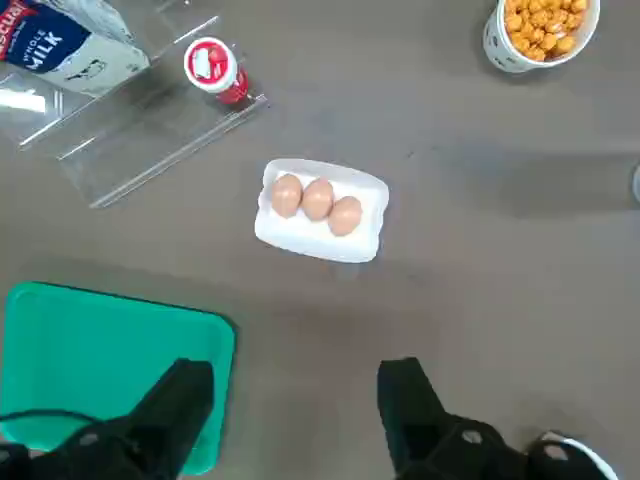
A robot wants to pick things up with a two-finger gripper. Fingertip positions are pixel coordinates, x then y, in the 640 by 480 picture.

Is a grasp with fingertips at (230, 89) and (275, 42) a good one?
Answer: No

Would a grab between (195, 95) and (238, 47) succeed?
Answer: Yes

